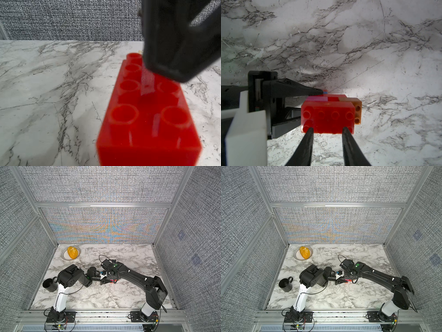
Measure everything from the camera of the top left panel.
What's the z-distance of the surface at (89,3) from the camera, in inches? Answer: 21.1 inches
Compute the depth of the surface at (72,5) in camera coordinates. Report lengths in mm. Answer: 548 millimetres
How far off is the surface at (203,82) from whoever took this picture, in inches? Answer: 8.6 inches
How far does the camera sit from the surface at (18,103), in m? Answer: 0.211 metres
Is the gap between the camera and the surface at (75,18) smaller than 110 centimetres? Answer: Yes
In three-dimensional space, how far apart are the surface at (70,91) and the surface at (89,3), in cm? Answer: 40.4 centimetres
